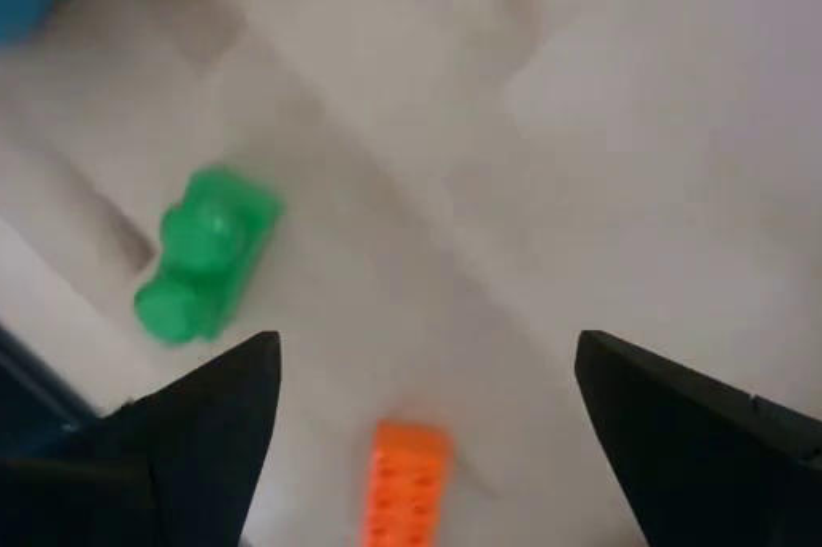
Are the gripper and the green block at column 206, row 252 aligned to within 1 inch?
Nope
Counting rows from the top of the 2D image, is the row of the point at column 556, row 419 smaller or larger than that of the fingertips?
Larger
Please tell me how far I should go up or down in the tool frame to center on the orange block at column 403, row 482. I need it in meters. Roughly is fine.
Down by 0.12 meters
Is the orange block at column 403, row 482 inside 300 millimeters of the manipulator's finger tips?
Yep
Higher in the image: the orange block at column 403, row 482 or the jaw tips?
The jaw tips
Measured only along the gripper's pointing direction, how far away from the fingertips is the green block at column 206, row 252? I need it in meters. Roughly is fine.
0.08 meters
